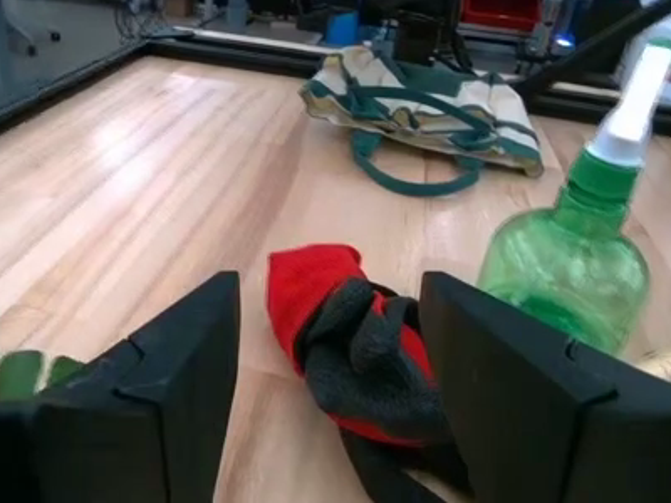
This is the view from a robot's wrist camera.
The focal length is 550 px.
(1) What lateral offset separates the green spray bottle at <566, 270> from the gripper's fingertips? No need to be exact.
Solution: 0.14 m to the right
(2) Would a 0.2 m advance of the TCP along its approach vector fall short of the green handle strap at <364, 140>?
Solution: yes
(3) How far should the end effector advance along its axis to be level with the green spray bottle at <566, 270>? No need to be exact.
Solution: roughly 0.16 m
(4) Is the green handle strap at <364, 140> to your left, gripper-wise?
Solution: no
